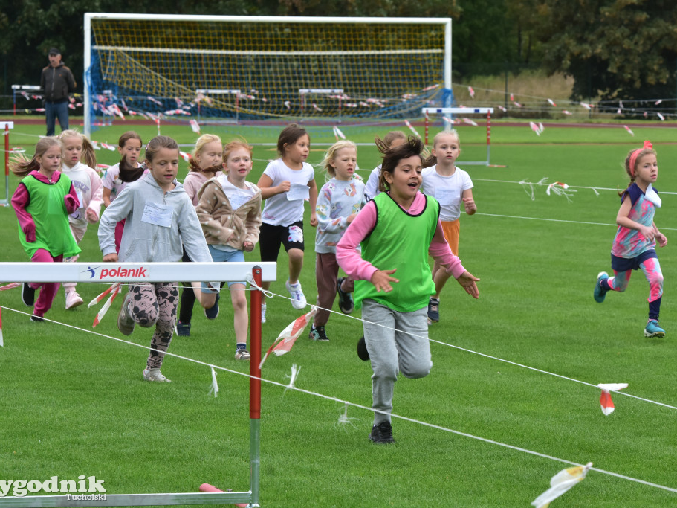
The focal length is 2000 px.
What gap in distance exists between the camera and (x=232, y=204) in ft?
48.4

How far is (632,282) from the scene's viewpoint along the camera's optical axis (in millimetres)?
21056

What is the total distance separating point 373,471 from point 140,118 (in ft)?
201

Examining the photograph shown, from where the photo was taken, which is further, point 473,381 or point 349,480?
point 473,381

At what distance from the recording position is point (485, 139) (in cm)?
6597

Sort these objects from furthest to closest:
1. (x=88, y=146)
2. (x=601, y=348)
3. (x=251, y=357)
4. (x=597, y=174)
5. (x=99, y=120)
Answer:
1. (x=99, y=120)
2. (x=597, y=174)
3. (x=88, y=146)
4. (x=601, y=348)
5. (x=251, y=357)

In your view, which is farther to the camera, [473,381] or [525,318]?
[525,318]

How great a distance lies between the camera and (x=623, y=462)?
10.2 meters

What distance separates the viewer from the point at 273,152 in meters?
47.2

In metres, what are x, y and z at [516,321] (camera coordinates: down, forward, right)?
(0.58, 17.22, 1.53)

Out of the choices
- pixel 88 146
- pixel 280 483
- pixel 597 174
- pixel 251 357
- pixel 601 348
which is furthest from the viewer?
pixel 597 174

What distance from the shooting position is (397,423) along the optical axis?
11.4m

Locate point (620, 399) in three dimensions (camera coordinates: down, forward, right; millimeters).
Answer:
(922, 12620, 1783)

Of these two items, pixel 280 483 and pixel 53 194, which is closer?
pixel 280 483

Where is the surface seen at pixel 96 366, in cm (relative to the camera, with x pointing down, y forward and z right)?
(77, 1375, -166)

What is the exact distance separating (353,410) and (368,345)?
1375 millimetres

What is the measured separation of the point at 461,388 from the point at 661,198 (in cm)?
2227

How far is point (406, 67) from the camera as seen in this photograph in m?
63.5

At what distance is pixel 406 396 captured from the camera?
12.5 meters

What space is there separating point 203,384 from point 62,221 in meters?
3.65

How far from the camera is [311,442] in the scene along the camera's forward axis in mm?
10650

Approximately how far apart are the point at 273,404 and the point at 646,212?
5.15m

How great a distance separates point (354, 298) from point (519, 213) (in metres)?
21.4
